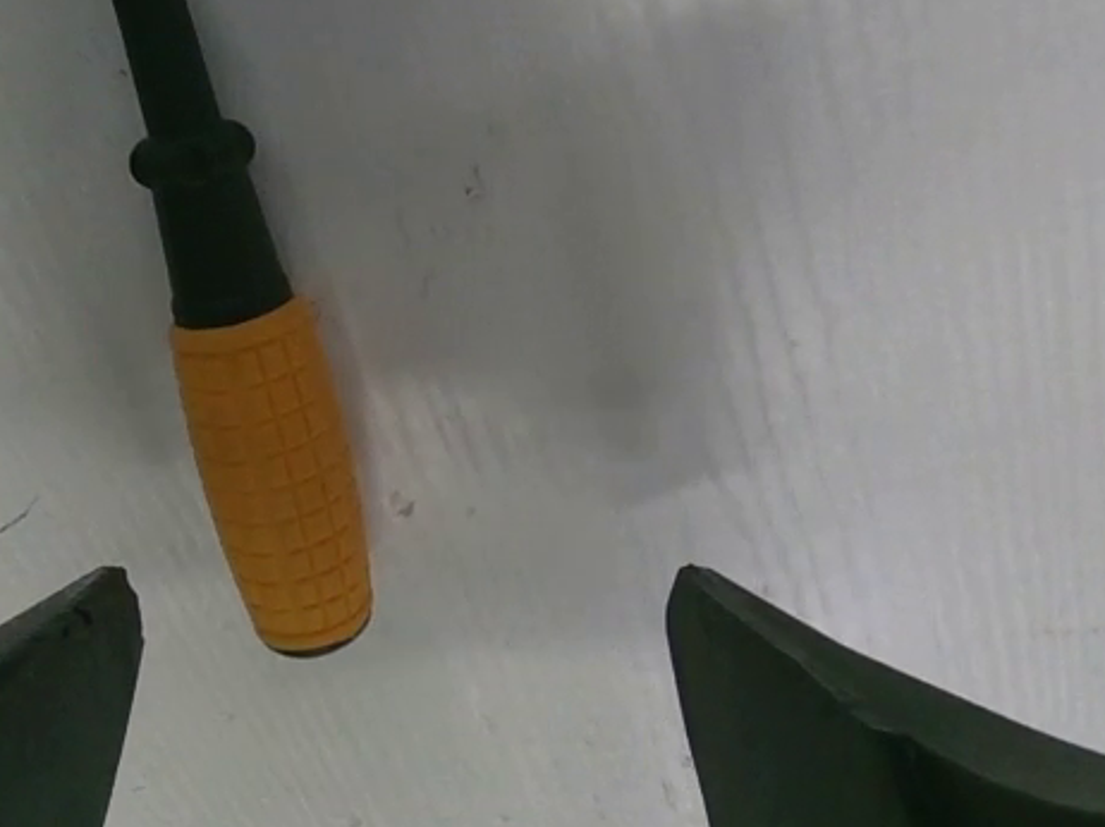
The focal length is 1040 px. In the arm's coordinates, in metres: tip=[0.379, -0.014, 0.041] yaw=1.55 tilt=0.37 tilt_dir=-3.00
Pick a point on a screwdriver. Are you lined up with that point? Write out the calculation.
Screwdriver: at (269, 436)
Where the gripper would land: (415, 510)
Error right in the image ≈ -0.019 m
Error up in the image ≈ 0.024 m
Image right, in the arm's axes = (cos(yaw), sin(yaw)) = (cos(1.55), sin(1.55)) = (0.021, 1.000)
Image up, in the arm's axes = (-sin(yaw), cos(yaw)) = (-1.000, 0.021)
Move = error right · image right + error up · image up = -0.019 · (0.021, 1.000) + 0.024 · (-1.000, 0.021) = (-0.024, -0.018) m
New position = tip + move = (0.379, -0.014) + (-0.024, -0.018) = (0.355, -0.032) m
Length of the move = √((-0.024)² + (-0.018)²) = 0.030 m
Lined up (within 0.02 m)? 0.030 ≥ 0.02, so no
